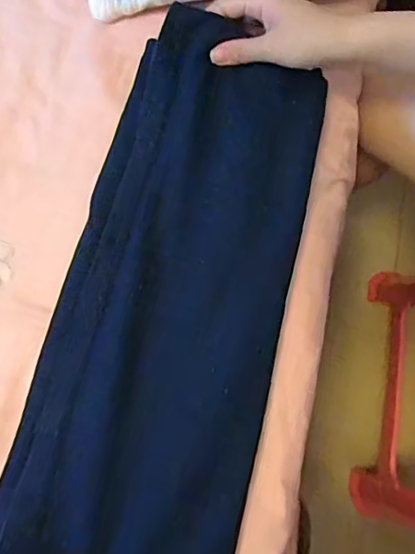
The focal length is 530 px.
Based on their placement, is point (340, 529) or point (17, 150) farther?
point (340, 529)

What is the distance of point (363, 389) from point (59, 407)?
59.4cm

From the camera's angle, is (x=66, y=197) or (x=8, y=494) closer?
(x=8, y=494)

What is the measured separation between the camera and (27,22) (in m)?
0.457

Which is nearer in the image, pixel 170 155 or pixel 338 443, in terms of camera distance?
pixel 170 155

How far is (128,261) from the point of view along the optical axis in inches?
17.41

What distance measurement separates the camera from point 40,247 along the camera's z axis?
1.421 ft

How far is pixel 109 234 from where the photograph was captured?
1.432 ft

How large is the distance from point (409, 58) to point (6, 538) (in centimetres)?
41.2

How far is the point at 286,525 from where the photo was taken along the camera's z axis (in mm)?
419

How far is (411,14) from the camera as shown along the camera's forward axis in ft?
1.130

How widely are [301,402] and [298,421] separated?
0.51 inches

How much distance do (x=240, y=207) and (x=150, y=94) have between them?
122mm

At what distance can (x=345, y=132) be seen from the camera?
46.2cm

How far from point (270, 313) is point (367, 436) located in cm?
51.5

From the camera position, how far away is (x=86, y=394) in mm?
428

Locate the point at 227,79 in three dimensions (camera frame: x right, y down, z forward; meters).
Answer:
(0.017, -0.164, 0.413)

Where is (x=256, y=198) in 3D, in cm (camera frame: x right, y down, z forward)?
(4.2, -7.0, 44.9)

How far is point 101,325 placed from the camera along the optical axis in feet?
1.437

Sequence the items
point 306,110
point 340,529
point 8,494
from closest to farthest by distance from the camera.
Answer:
point 8,494, point 306,110, point 340,529

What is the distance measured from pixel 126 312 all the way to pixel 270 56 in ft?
0.763

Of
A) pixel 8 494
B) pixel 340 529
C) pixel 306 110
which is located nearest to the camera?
pixel 8 494

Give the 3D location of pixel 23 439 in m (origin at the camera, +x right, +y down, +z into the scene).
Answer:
(-0.125, 0.105, 0.405)
